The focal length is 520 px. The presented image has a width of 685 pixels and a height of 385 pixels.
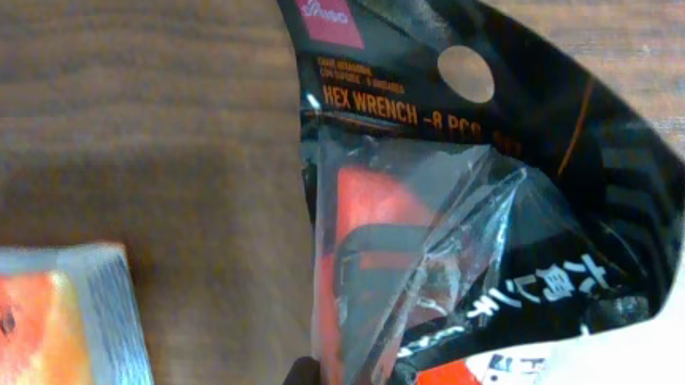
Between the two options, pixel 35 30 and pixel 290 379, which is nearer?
pixel 290 379

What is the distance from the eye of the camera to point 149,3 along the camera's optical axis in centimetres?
11.0

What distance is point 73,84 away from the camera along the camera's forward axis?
0.377 ft

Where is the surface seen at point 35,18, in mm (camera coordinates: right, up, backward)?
(-68, 39, -113)

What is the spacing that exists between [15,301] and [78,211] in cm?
2.9

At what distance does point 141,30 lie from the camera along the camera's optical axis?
0.365 ft

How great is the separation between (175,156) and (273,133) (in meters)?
0.023

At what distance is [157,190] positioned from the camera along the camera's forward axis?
0.117m

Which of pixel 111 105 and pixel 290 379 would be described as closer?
pixel 290 379

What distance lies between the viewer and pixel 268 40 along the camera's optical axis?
0.109m

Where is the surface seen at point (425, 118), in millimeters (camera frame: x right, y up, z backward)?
(16, 14, -100)

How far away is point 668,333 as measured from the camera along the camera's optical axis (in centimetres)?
11.0

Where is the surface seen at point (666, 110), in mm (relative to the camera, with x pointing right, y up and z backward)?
(65, 17, -103)

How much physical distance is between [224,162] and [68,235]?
42 mm

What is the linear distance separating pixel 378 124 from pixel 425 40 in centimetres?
1.9

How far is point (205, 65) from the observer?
0.111 meters

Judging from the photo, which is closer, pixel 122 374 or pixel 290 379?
pixel 290 379

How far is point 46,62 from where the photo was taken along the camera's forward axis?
115 mm

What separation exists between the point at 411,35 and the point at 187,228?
6.5 centimetres

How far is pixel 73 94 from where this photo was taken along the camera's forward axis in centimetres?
11.5

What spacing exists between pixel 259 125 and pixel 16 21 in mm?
59
